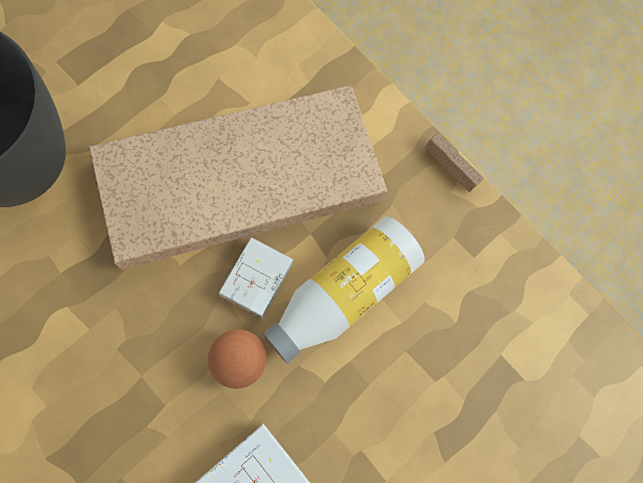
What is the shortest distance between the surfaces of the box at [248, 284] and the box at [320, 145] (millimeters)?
Approx. 6mm.
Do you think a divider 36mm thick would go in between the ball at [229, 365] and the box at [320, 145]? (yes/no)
Yes.
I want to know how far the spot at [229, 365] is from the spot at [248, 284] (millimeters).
Approx. 69mm.
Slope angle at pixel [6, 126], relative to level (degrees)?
Approx. 0 deg.
